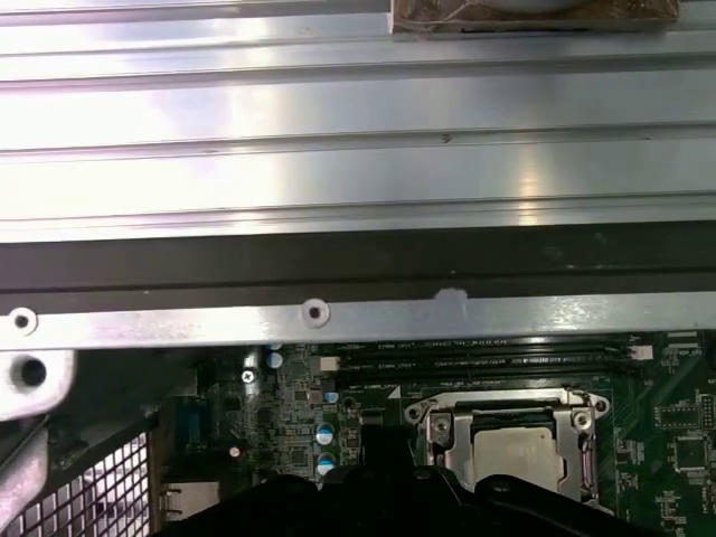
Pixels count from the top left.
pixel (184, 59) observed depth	0.251 metres
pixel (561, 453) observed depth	0.213 metres
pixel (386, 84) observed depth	0.253 metres
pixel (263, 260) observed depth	0.075 metres
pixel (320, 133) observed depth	0.253 metres
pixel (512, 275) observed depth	0.074 metres
